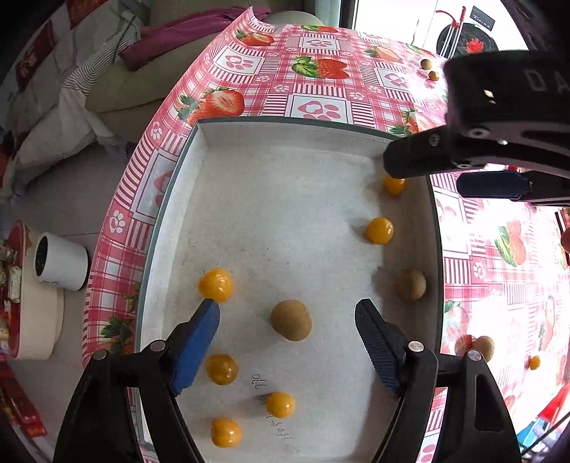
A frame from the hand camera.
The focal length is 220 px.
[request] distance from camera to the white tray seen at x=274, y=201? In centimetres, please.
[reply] ~17.7 cm
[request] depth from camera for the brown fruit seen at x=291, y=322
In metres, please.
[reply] ~0.126 m
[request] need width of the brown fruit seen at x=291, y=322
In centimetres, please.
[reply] ~2.7 cm
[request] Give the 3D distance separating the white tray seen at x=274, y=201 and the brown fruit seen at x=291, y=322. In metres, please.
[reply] ~0.097 m
